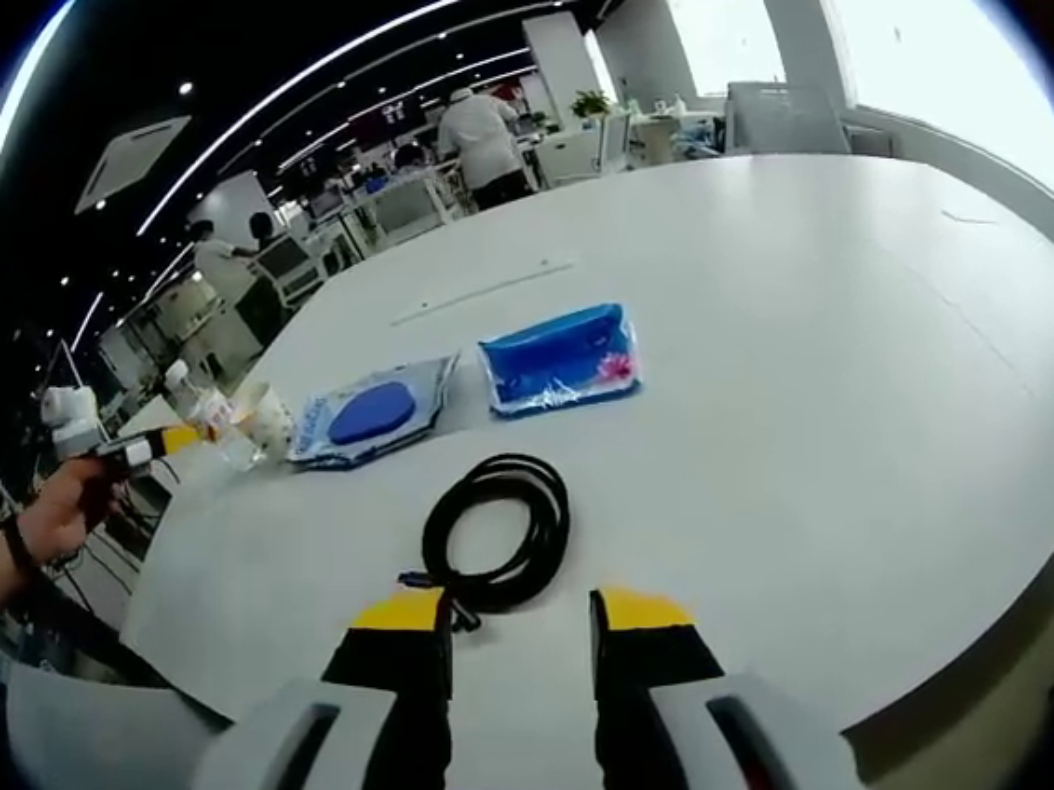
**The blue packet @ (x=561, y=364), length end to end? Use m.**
Approximately 0.132 meters.

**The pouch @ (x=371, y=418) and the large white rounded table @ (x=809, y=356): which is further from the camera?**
The pouch is the farther one.

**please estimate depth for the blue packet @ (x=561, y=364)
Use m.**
I'd estimate 0.344 meters.

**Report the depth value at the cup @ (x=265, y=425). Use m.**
0.393 meters.

